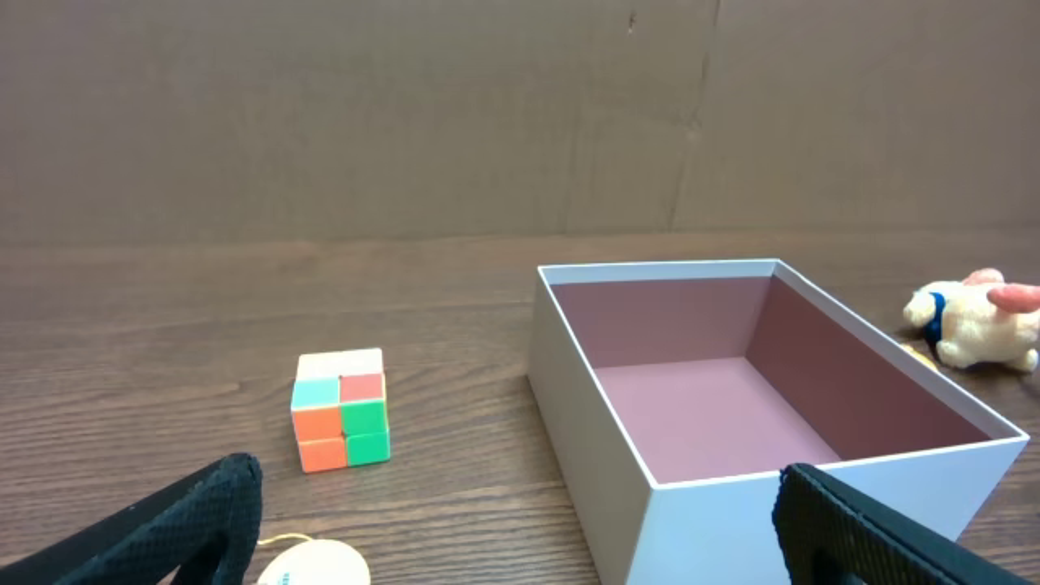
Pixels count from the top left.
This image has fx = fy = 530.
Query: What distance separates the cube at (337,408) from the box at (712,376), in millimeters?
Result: Roughly 282 mm in a straight line.
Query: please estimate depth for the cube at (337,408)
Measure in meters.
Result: I'd say 0.284 m.
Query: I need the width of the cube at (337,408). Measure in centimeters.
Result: Close to 4.9 cm.
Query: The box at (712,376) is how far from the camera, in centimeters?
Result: The camera is 41.5 cm from the box at (712,376).
